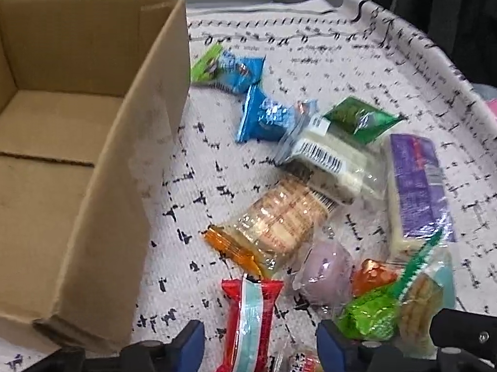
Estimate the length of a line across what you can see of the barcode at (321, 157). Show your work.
Real size ≈ 2.9 cm
Edge pixels: (300, 146), (342, 169)
Apparent size = √((342 - 300)² + (169 - 146)²) = 48 px
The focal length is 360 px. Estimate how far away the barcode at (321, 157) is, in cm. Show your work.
Depth = focal length · real size / apparent size = 360 · 2.9 / 48 = 21.8 cm
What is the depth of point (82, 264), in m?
0.11
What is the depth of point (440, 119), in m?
0.33
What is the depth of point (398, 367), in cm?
8.4
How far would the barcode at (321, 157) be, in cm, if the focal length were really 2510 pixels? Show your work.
Depth = focal length · real size / apparent size = 2510 · 2.9 / 48 = 151.6 cm
